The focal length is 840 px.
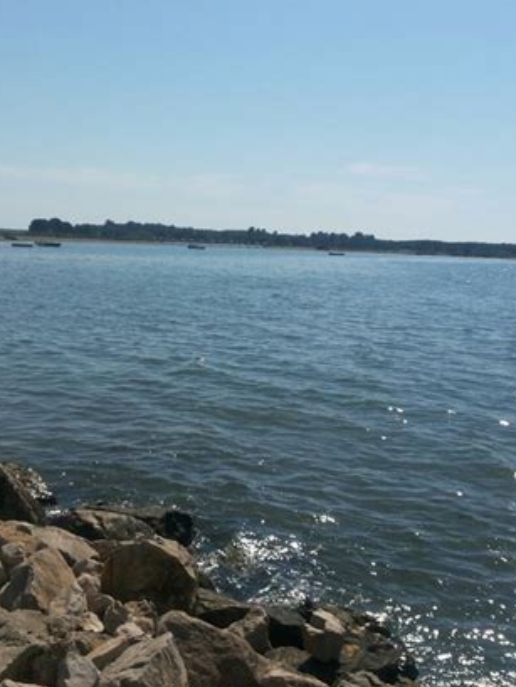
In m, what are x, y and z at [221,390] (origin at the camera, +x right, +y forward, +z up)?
(-1.05, 23.67, -1.33)

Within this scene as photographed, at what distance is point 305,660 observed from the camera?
875 cm

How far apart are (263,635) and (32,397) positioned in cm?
1392

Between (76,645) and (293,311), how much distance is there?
149 ft

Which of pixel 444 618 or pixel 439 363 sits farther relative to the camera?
pixel 439 363

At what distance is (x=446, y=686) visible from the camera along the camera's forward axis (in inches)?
364

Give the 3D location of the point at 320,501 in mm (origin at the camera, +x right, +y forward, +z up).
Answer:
(1061, 14572, -2716)

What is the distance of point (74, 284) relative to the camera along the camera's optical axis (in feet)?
235

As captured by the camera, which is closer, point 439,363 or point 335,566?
point 335,566

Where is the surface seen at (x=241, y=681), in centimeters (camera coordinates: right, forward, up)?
(-16, 776, -309)

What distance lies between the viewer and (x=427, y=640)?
401 inches

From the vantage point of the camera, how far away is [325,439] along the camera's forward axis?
1870 centimetres

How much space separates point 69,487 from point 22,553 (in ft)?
18.6

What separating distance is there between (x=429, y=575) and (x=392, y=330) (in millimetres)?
32164

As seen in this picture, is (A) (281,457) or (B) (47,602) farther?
(A) (281,457)

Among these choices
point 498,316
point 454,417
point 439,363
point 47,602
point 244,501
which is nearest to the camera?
point 47,602

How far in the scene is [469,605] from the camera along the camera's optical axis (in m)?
11.2

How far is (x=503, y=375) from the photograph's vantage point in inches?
1198

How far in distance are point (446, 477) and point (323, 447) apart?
2700mm

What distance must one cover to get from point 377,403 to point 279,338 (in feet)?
46.0

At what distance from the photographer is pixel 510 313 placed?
62.2 metres

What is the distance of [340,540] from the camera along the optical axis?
42.1 feet

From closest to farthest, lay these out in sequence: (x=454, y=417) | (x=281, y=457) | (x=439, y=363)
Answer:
(x=281, y=457), (x=454, y=417), (x=439, y=363)
